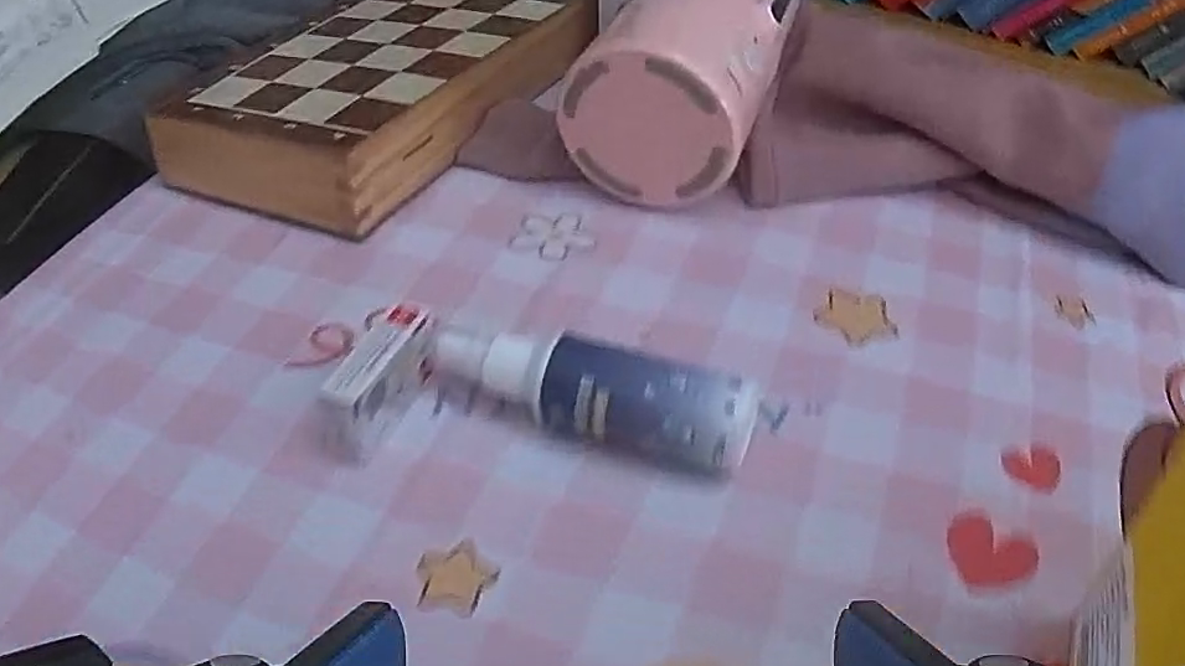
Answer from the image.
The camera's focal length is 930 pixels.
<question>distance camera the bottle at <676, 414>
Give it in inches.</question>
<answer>12.0</answer>
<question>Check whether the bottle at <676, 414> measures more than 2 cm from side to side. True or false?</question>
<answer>true</answer>
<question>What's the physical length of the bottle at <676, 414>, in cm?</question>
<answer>11.9</answer>
